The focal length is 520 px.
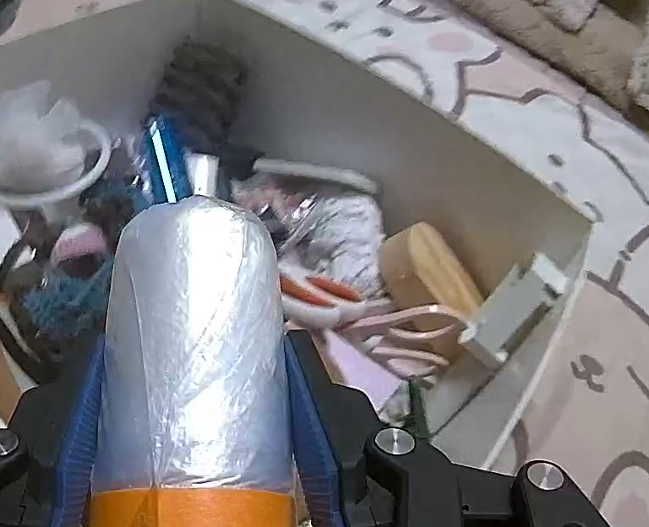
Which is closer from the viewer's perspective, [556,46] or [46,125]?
[46,125]

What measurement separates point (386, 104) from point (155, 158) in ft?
0.46

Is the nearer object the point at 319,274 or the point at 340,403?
the point at 340,403

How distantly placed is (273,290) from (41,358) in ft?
0.47

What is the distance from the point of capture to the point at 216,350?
9.5 centimetres

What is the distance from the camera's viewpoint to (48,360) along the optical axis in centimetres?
20.2

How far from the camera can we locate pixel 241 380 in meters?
0.10

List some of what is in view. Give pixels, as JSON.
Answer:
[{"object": "film roll", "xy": [194, 363]}]

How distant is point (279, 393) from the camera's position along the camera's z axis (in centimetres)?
10.1

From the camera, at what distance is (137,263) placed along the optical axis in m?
0.10

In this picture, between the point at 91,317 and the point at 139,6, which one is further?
the point at 139,6

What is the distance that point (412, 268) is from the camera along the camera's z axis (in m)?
0.28

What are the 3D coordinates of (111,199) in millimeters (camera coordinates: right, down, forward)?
(-112, -33, 258)

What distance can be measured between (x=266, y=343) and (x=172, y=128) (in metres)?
0.24

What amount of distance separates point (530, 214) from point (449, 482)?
0.23 metres

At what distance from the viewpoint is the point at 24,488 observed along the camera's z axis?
0.07 m

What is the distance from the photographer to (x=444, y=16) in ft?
2.13

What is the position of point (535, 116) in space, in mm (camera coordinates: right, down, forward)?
(246, -155, 543)
